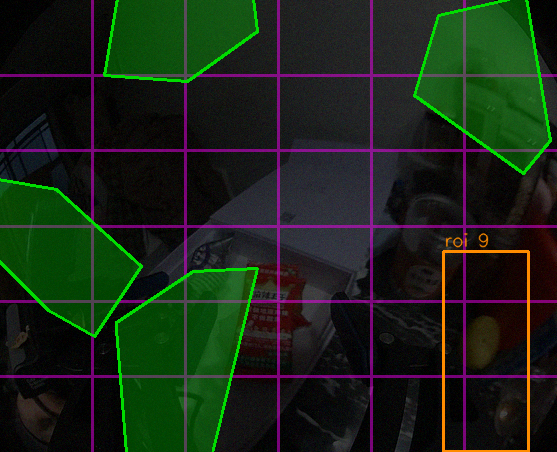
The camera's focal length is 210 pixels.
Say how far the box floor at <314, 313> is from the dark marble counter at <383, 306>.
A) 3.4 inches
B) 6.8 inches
A
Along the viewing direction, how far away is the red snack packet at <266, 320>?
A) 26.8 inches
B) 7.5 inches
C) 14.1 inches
B
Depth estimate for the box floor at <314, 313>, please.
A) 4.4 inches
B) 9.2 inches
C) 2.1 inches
B
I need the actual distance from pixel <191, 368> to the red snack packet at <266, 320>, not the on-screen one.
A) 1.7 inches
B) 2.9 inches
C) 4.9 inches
C
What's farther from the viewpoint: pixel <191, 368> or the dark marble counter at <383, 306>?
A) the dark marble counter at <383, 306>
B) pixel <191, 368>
A
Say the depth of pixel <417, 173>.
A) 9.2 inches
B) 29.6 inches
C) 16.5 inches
A
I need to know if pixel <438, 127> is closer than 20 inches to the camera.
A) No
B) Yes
B
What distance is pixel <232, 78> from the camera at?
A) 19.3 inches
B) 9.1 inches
A
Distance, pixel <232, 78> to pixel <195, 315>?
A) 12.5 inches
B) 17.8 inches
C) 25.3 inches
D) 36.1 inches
C
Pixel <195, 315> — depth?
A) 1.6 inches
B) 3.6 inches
B
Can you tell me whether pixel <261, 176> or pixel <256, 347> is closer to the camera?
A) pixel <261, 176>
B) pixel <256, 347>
B
